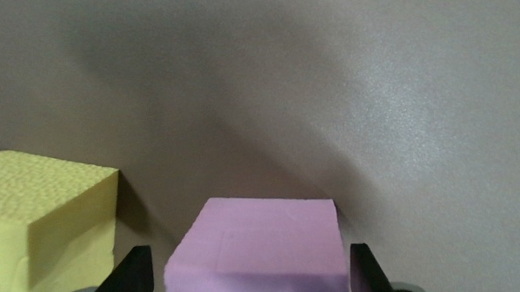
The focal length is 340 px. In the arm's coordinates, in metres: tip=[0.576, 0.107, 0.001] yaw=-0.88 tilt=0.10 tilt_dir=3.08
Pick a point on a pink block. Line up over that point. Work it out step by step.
Pink block: at (259, 268)
Where the gripper would land: (253, 242)
Offset right in the image: about 0.010 m
Offset up in the image: about 0.024 m, after correcting for the viewing angle (in raw pixels, the point is below the landing spot)
Image right, in the arm's axes = (cos(yaw), sin(yaw)) = (cos(-0.88), sin(-0.88)) = (0.637, -0.771)
Image up, in the arm's axes = (-sin(yaw), cos(yaw)) = (0.771, 0.637)
Move = offset right * image right + offset up * image up = 0.010 * (0.637, -0.771) + 0.024 * (0.771, 0.637) = (0.025, 0.008) m
Goal = tip + move = (0.576, 0.107) + (0.025, 0.008) = (0.601, 0.115) m
Length of the move = sqrt(0.025^2 + 0.008^2) = 0.026 m
Already lined up (within 0.02 m)? 0.026 >= 0.02, so no
